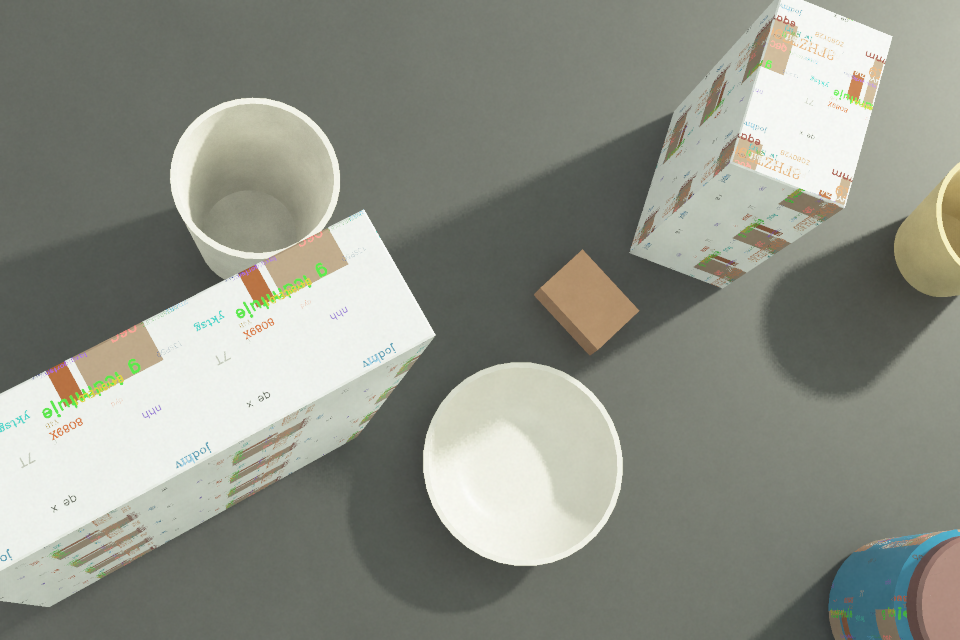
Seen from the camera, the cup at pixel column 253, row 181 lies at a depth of 80.6 cm.
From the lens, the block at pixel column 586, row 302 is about 82.5 cm away.
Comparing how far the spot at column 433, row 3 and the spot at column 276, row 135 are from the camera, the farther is the spot at column 433, row 3.
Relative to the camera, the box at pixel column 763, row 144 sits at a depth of 69.3 cm.
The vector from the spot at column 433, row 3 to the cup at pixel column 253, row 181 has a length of 16.0 cm.
